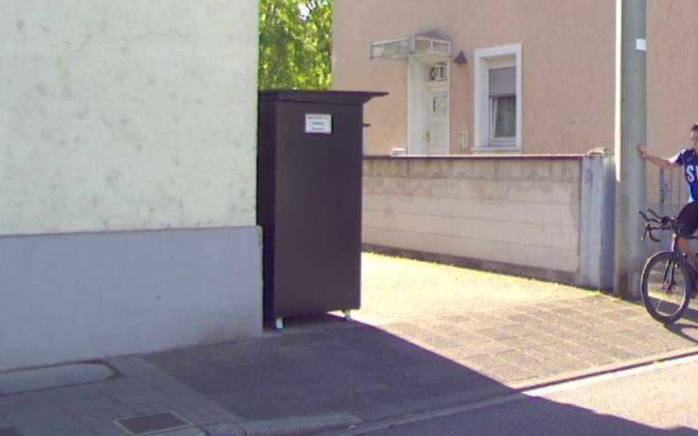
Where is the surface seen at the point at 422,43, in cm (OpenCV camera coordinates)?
(153, -344, 1802)

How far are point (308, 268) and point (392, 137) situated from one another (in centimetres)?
1172

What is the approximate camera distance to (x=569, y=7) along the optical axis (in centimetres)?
1449

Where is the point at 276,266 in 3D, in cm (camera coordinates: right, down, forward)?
(-58, 38, 758)

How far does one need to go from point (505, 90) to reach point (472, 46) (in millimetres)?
1133

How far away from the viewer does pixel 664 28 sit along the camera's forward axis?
12.8m

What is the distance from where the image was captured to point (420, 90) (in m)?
18.5

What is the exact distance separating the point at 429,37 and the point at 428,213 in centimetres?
578

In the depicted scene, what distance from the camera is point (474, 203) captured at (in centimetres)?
1152

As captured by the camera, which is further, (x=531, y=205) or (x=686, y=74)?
(x=686, y=74)

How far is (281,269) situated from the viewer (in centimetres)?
758

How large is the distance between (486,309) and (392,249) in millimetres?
4821

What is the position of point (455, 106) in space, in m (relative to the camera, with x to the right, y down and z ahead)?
(2.11, -2.10, 17.23)

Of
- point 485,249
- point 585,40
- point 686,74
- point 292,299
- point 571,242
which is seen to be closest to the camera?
point 292,299

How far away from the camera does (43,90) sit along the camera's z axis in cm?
655

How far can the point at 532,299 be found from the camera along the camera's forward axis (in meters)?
8.90

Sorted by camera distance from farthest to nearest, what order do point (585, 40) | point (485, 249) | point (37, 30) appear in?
1. point (585, 40)
2. point (485, 249)
3. point (37, 30)

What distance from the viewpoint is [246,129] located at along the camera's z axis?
289 inches

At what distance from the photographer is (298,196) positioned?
762cm

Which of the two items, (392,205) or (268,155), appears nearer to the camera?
(268,155)

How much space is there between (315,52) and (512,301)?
20.6 m

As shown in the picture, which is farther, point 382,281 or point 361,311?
point 382,281

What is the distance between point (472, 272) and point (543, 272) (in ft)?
2.88
